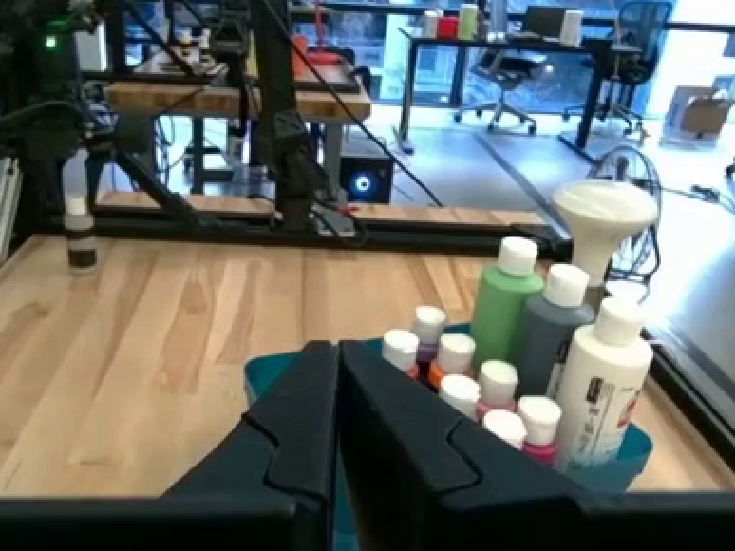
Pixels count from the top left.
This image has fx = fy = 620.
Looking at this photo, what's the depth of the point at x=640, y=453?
roughly 0.441 m

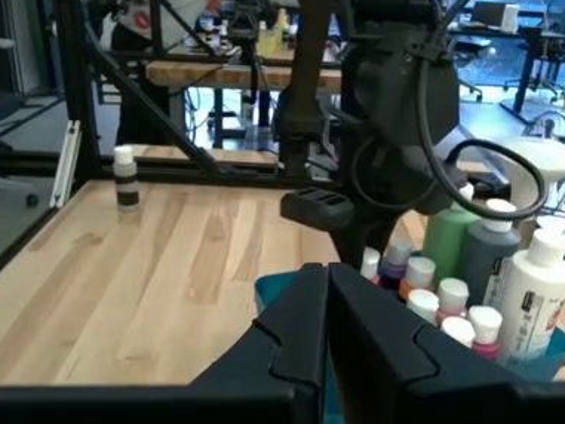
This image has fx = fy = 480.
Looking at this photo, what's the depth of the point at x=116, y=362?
roughly 0.472 m

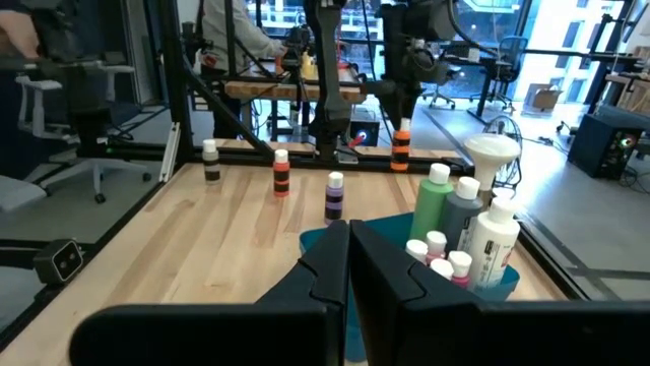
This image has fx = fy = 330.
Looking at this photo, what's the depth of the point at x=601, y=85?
roughly 3.244 m

